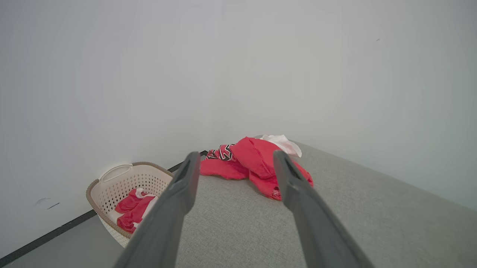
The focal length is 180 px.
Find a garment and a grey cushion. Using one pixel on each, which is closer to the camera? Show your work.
Garment: at (240, 161), depth ≈ 35.9 cm
Grey cushion: at (411, 228), depth ≈ 28.2 cm
Depths: 28.2 < 35.9
Closer to the camera: grey cushion
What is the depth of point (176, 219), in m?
0.068
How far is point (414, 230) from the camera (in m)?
0.277
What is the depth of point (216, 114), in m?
0.921
